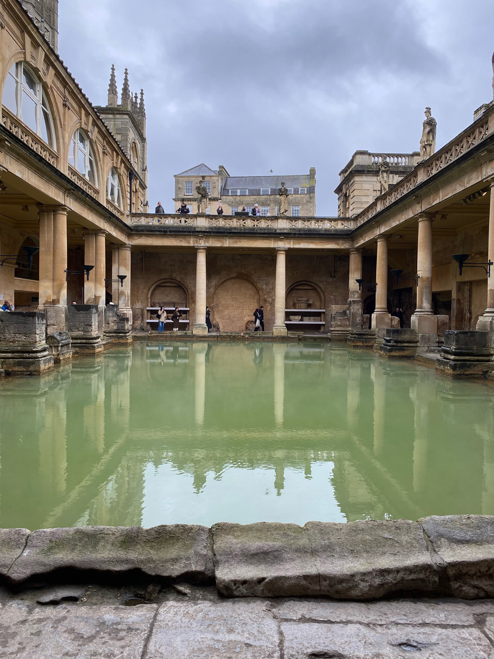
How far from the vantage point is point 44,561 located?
222 centimetres

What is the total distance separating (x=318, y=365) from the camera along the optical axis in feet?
39.4

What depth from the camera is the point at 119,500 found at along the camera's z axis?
3.39 meters

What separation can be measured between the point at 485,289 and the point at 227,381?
1255 centimetres

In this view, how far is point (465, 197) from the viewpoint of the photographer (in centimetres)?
1252

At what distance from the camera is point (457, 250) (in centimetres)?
1872

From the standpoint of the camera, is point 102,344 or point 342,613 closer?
point 342,613

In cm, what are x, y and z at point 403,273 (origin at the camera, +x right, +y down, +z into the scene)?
(883, -316, 2484)

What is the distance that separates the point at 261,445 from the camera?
4762 mm

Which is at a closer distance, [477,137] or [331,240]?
[477,137]

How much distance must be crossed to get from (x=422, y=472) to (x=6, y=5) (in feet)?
42.5

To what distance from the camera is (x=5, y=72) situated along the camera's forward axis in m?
10.6

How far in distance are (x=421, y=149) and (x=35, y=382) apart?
14.3 m

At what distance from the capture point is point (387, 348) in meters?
14.1

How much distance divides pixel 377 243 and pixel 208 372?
11.9m

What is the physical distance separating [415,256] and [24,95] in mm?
19196

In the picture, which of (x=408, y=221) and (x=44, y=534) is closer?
(x=44, y=534)

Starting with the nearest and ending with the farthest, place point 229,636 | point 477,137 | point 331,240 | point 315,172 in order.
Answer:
1. point 229,636
2. point 477,137
3. point 331,240
4. point 315,172

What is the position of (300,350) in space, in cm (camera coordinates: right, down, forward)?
(202, 79, 1677)

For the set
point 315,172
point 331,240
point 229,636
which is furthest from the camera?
point 315,172

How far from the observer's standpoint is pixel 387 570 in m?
2.14

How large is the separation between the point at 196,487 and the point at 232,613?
1656mm

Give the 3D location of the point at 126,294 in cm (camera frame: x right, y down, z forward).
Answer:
(-616, -179, 2241)
